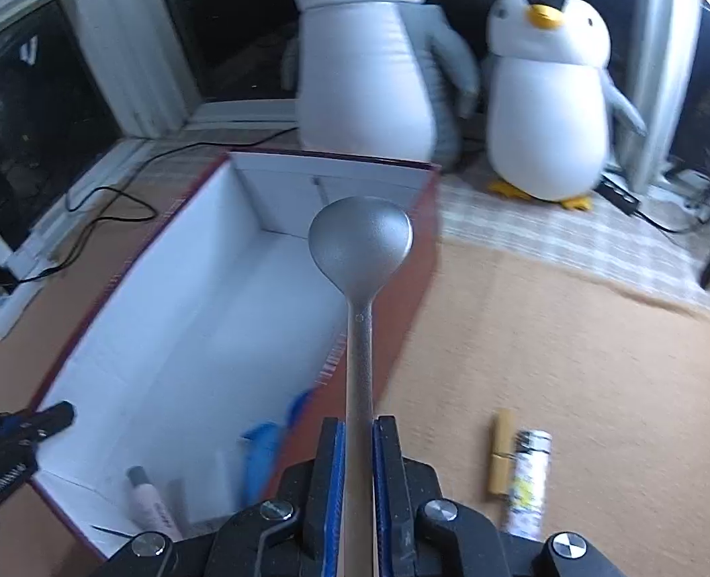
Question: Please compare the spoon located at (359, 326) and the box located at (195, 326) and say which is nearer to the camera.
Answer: The spoon

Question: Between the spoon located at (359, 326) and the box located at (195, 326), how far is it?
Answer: Approximately 10.4 in

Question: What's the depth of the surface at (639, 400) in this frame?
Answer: Approximately 9.6 in

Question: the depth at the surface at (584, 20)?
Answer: Approximately 9.8 in

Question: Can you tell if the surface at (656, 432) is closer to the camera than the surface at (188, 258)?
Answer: Yes

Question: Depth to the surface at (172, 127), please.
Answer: Approximately 25.1 in

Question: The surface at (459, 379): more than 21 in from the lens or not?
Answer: No

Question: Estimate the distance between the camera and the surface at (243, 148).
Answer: Approximately 13.4 in

